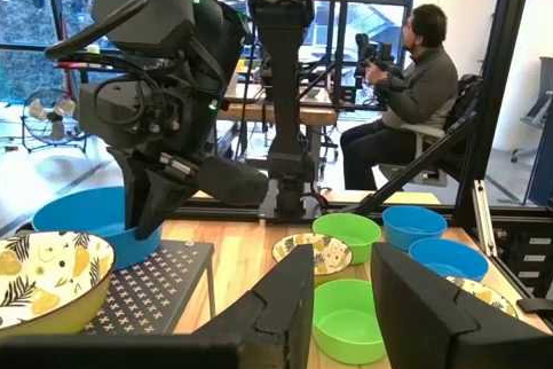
Operator: The green bowl at (356,324): lateral and vertical shift needed to align the TCP?
a. 4.9 centimetres right; 27.4 centimetres up b. 4.9 centimetres left; 27.4 centimetres down c. 4.9 centimetres right; 27.4 centimetres down d. 4.9 centimetres left; 27.4 centimetres up
Robot: c. 4.9 centimetres right; 27.4 centimetres down
